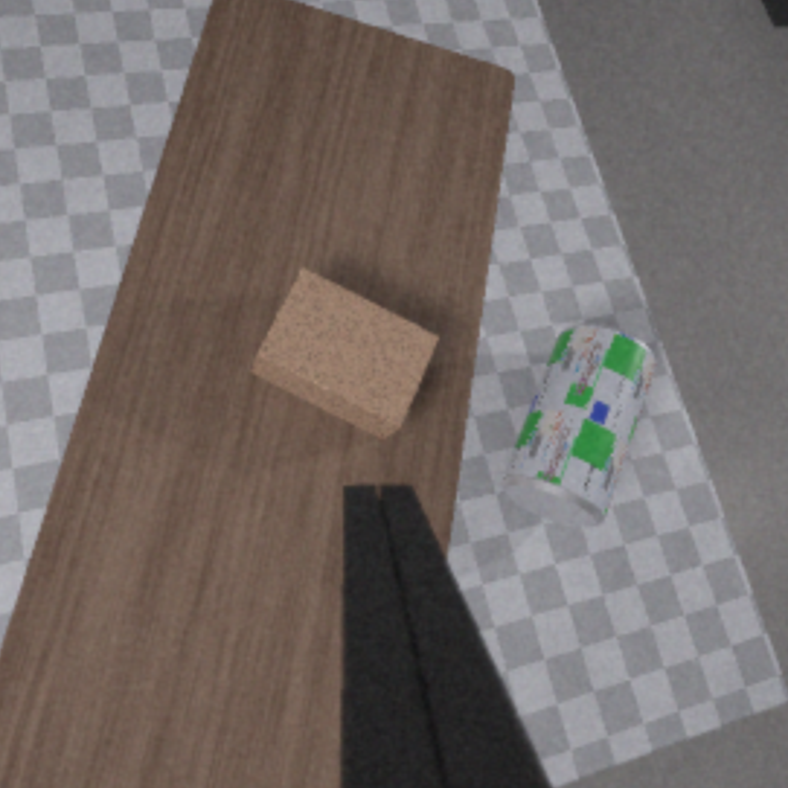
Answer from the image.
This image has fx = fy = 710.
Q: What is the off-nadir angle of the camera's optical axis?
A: approx. 21°
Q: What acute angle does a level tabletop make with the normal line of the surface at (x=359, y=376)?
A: approx. 90°
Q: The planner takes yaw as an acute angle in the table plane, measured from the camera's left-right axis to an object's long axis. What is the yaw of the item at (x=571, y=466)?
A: approx. 65°
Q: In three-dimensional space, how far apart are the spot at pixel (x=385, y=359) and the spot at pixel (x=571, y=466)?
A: approx. 13 cm
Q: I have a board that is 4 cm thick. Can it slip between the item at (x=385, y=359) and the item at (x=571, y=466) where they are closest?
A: yes
